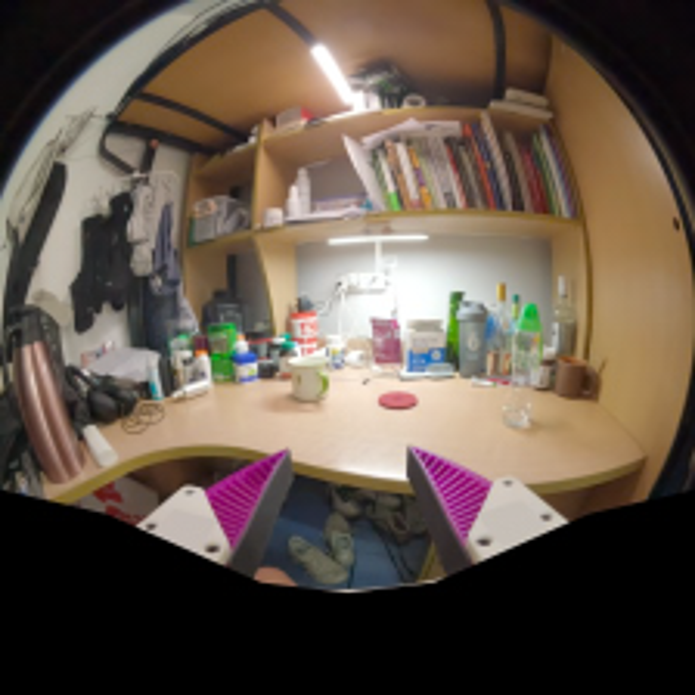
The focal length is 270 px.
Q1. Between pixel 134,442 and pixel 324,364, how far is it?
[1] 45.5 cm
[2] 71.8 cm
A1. 1

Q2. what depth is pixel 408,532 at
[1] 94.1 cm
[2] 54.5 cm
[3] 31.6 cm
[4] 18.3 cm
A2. 1

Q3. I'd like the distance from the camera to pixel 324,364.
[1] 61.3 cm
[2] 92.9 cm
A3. 1

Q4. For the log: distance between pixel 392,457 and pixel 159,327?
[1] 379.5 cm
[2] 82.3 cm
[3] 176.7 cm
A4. 2

